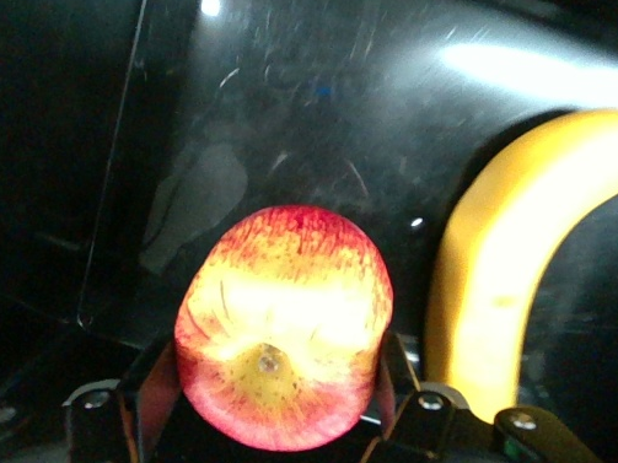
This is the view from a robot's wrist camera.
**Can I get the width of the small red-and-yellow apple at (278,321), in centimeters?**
6.0 centimeters.

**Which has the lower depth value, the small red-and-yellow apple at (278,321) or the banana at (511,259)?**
The small red-and-yellow apple.

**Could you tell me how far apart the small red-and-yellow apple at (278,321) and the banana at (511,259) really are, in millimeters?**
106 millimeters.

